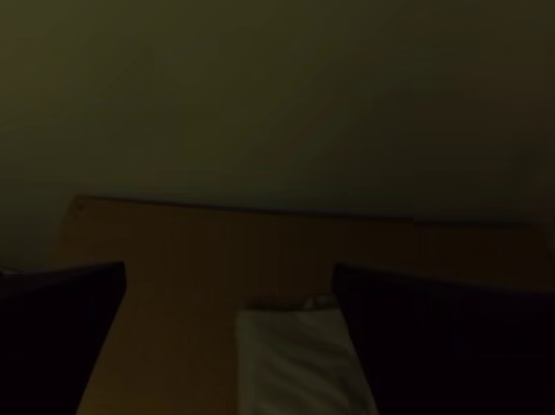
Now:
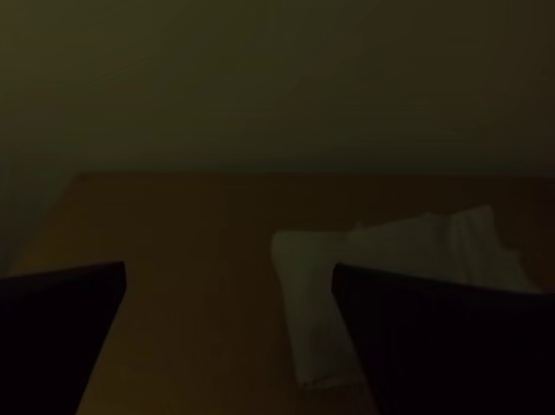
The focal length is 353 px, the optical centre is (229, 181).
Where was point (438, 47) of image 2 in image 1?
[437, 123]
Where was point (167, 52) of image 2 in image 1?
[160, 110]
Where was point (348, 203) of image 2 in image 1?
[312, 265]
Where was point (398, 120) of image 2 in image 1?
[379, 180]
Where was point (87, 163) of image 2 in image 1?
[84, 190]
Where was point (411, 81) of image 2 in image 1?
[400, 151]
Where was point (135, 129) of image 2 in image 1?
[129, 169]
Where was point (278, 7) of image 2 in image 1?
[278, 78]
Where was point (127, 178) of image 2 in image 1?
[121, 211]
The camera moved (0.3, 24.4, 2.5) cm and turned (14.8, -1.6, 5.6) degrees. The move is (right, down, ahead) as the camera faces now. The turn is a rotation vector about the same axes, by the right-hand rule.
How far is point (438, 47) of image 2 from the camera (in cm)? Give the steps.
Match in image 1: (437, 123)
Lens distortion: too large to triangulate
Estimated depth ~ 52.2 cm
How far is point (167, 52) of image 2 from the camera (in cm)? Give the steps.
Match in image 1: (160, 110)
Lens distortion: too large to triangulate
Estimated depth ~ 52.4 cm
